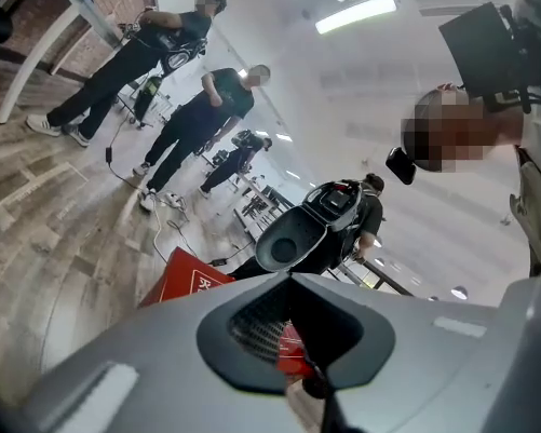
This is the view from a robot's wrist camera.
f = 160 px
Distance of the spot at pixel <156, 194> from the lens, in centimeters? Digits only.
145.5
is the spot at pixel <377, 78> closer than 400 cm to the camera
Yes.
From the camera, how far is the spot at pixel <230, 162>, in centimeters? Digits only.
285.8
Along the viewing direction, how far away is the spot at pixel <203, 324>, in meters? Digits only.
0.060
